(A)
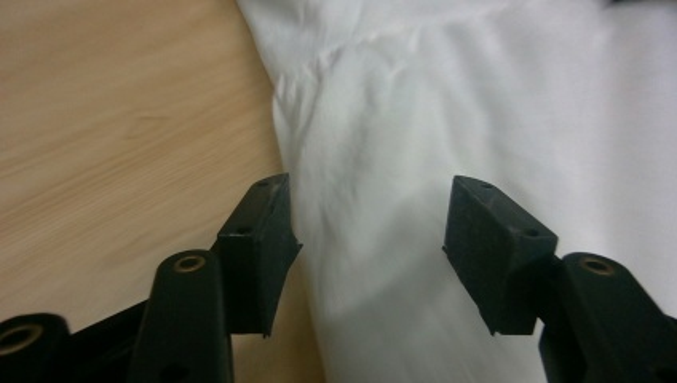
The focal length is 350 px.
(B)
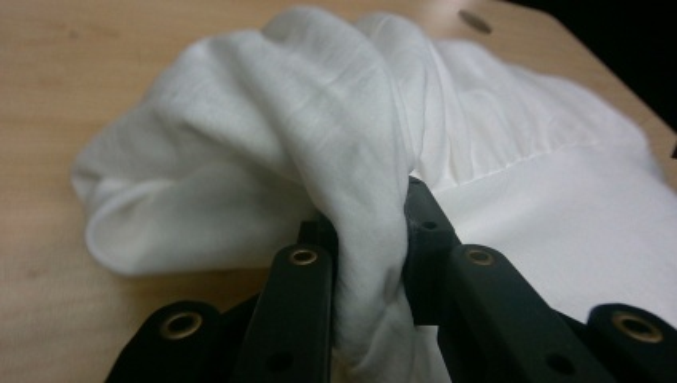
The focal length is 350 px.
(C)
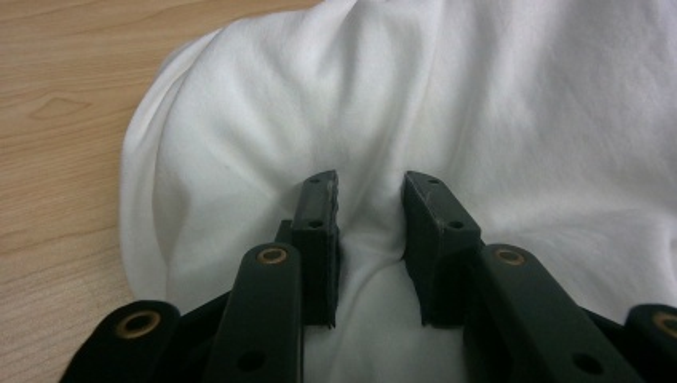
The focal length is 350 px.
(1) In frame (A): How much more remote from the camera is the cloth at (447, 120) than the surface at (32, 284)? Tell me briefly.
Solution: Around 53mm deeper.
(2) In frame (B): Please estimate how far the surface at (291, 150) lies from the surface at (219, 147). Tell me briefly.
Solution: Close to 21mm.
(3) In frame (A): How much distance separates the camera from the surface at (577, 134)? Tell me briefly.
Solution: The camera is 192mm from the surface at (577, 134).
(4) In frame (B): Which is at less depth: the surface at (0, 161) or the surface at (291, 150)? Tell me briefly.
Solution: The surface at (291, 150) is closer.
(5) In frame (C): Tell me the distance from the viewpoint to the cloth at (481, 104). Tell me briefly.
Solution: Roughly 104mm from the viewpoint.
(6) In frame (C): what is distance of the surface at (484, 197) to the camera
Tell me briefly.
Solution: Its depth is about 106mm.
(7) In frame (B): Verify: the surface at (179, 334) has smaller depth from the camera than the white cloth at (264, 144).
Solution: Yes
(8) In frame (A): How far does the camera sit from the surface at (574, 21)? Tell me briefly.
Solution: 232mm from the camera.
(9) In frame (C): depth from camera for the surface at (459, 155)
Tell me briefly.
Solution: The camera is 106mm from the surface at (459, 155).
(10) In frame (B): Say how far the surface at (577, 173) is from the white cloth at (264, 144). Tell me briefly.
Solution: About 265mm, straight-line.
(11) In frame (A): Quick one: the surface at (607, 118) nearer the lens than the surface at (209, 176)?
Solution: No
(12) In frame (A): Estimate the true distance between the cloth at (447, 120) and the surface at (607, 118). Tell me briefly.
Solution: I get 97mm.
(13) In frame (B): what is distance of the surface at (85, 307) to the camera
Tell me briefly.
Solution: I'd say 123mm.
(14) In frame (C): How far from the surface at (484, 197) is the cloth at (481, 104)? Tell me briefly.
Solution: About 28mm apart.
